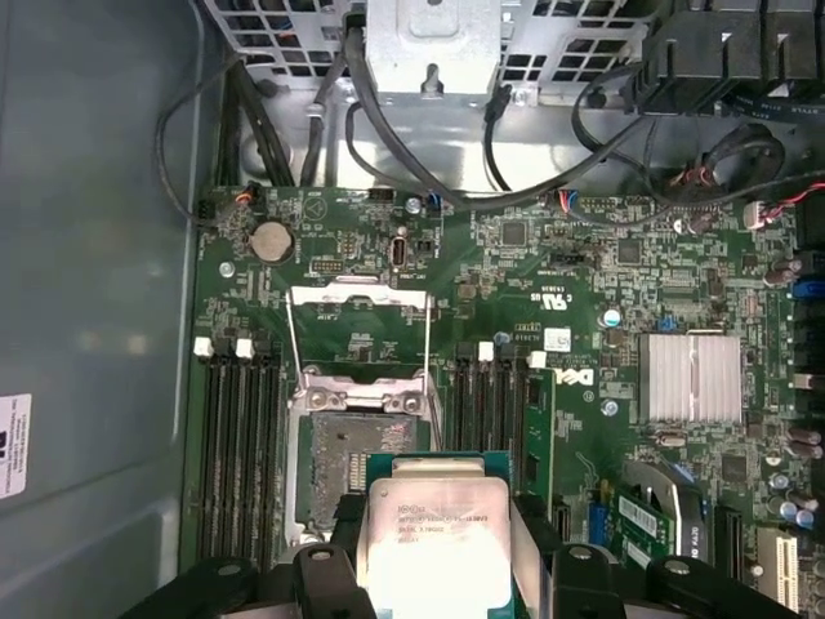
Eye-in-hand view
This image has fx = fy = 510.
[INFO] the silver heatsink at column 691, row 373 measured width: 1.8 inches.
